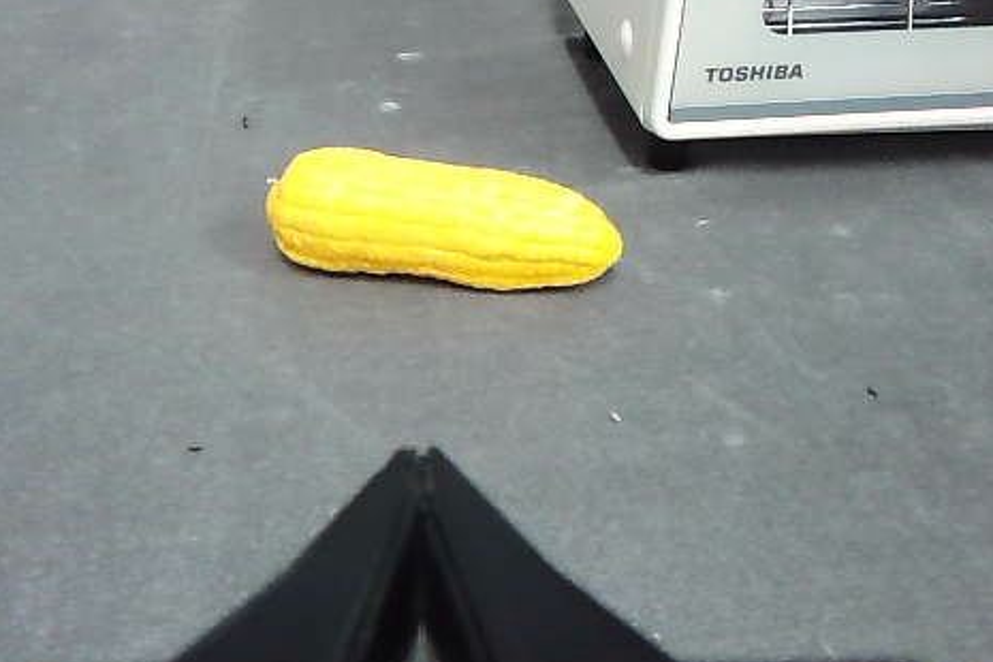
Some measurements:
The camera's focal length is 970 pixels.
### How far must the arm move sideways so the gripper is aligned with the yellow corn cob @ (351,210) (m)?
0.026 m to the left

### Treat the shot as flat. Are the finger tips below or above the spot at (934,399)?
Below

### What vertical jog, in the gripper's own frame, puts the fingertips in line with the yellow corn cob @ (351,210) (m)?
0.028 m down

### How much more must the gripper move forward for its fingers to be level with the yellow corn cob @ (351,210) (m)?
Approx. 0.240 m

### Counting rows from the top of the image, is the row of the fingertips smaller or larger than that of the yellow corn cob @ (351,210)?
Larger

